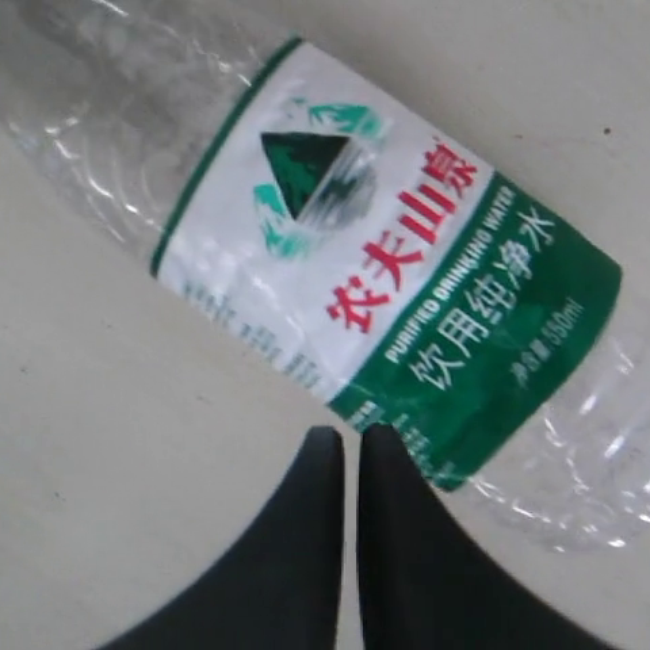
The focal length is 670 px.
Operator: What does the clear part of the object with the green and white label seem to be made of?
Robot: Clear plastic
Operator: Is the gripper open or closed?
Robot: The gripper is closed or almost closed, with only a thin gap between its fingers.
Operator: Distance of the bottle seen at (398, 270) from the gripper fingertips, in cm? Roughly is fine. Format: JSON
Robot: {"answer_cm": 5}
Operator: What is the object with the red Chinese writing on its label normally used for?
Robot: Holding drinking water
